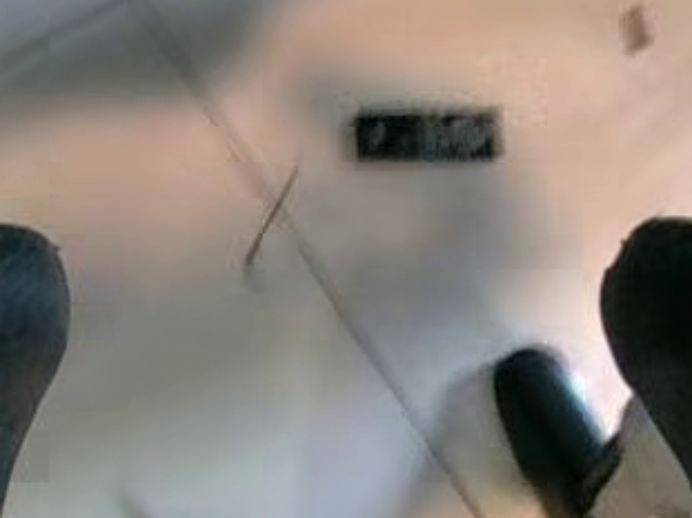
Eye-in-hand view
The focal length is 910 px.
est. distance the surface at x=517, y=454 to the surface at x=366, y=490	0.12 meters
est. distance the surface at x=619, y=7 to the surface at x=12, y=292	0.88 meters
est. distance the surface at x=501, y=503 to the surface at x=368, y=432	0.11 meters
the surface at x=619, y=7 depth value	0.88 meters
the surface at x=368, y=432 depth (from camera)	0.70 meters
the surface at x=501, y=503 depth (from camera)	0.70 meters
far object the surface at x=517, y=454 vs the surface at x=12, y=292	the surface at x=517, y=454
